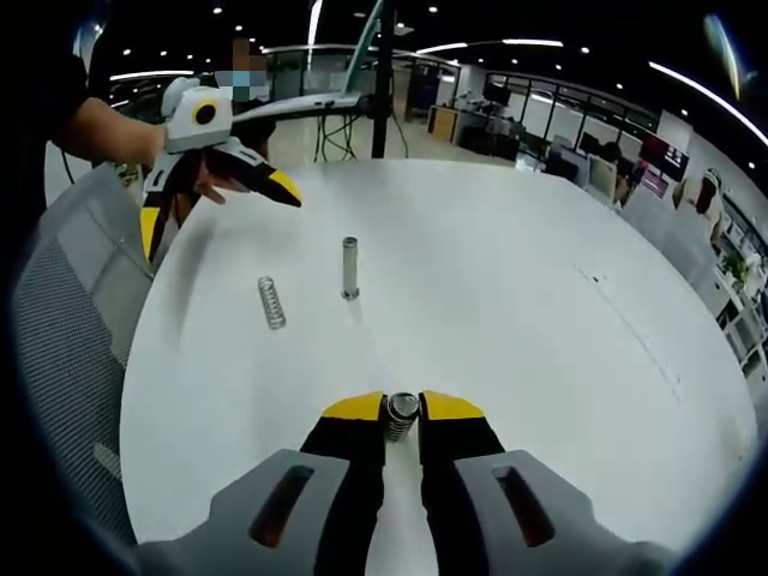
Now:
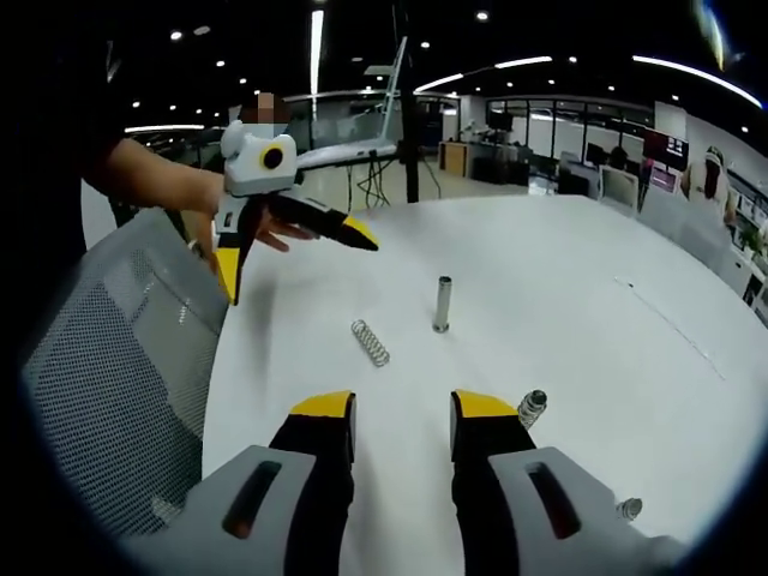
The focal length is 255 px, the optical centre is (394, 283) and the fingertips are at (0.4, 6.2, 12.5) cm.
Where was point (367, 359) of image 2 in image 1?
[265, 319]
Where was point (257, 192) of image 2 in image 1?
[190, 148]
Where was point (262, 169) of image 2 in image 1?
[194, 126]
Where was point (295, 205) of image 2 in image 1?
[228, 159]
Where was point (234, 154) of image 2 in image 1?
[172, 111]
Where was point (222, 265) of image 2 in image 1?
[143, 225]
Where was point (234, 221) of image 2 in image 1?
[163, 179]
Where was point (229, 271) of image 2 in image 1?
[147, 231]
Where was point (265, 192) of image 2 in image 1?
[199, 147]
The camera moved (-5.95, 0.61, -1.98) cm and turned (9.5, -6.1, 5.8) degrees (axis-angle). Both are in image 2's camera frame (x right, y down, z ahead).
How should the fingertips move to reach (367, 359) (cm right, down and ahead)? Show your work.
In image 1: (265, 319)
Lens distortion: too large to triangulate
Depth by eye ≈ 22.0 cm
Right of the camera ≈ -2.4 cm
Down from the camera ≈ 6.8 cm
From the fingertips = (right, down, depth) − fingertips = (-2.4, 6.8, 22.0) − (0.4, 6.2, 12.5) = (-2.8, 0.6, 9.5) cm
Would the fingertips close on that exact spot? no
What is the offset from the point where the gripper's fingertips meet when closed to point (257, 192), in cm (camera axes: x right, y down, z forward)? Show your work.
In image 1: (190, 148)
Lens distortion: too large to triangulate
Depth by eye ≈ 22.4 cm
Right of the camera ≈ -14.2 cm
Down from the camera ≈ -9.4 cm
From the fingertips = (right, down, depth) − fingertips = (-14.2, -9.4, 22.4) − (0.4, 6.2, 12.5) = (-14.6, -15.6, 9.9) cm
Would the fingertips close on that exact spot? no
